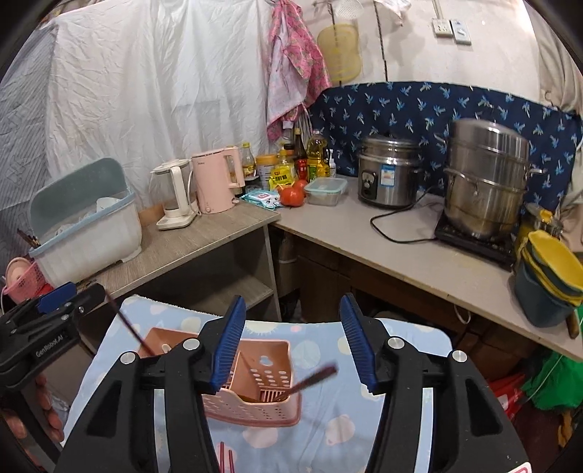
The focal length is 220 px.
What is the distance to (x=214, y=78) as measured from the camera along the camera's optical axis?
0.752 metres

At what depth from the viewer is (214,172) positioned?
0.738 metres

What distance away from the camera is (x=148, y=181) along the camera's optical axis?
0.740 metres

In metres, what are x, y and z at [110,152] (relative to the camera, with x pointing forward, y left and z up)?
(0.565, 0.661, 0.333)

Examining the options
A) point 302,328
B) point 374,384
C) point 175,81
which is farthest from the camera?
point 175,81

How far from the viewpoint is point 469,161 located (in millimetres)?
412

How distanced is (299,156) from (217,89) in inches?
20.12

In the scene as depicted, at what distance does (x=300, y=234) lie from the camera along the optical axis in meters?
0.684

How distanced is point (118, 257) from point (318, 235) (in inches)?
23.71

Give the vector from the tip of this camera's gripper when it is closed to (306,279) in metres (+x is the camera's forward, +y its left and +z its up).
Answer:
(0.850, -0.059, -0.116)

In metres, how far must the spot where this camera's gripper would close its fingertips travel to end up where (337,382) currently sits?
0.248

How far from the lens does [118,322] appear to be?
39.5cm

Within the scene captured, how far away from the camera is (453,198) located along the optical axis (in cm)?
51.3

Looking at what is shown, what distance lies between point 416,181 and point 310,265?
53.2cm

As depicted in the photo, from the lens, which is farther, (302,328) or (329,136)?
(329,136)

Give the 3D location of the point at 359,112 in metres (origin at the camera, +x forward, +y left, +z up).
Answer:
(0.938, -0.324, 0.648)

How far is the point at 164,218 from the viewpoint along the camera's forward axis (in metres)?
0.736

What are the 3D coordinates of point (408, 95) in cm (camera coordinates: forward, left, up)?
(71.6, -49.2, 64.1)

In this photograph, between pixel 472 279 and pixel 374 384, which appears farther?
pixel 472 279

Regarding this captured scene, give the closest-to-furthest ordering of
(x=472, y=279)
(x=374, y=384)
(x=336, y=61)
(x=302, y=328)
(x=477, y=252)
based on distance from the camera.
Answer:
(x=374, y=384) < (x=302, y=328) < (x=472, y=279) < (x=477, y=252) < (x=336, y=61)

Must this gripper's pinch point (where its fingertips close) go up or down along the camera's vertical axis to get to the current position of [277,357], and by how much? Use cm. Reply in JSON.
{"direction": "down", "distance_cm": 9.1}

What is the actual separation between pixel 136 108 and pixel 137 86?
0.092 meters

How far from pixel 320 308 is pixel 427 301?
21.49 inches

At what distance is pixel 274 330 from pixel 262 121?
0.985 m

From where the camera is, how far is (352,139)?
1.061 meters

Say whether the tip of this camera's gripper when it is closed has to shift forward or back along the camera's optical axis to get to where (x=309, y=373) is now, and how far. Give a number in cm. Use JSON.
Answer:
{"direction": "forward", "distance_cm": 18.4}
